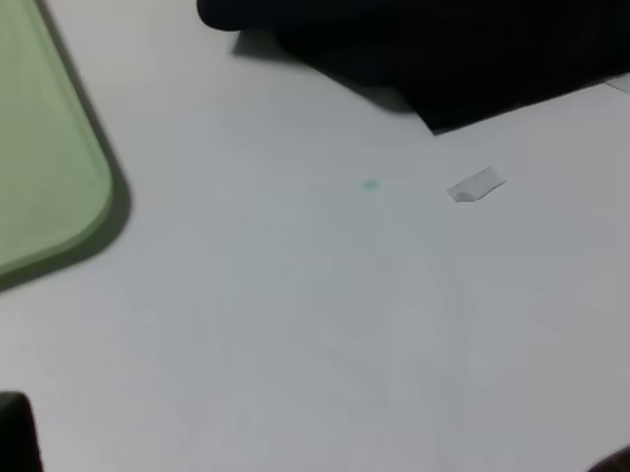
Along the camera's viewing axis, pixel column 613, row 391 is 36.5 cm out.
The tape scrap @ column 475, row 184 lies at a distance from pixel column 213, row 151 of about 13.1 cm.
Out of pixel column 453, row 403 and pixel column 213, row 151, the one further from the camera is pixel column 213, row 151.
Judging by eye, pixel column 623, row 96 is 44.6 cm from the camera.
The vector from pixel column 613, row 391 to pixel column 623, row 96 has a length of 16.7 cm.
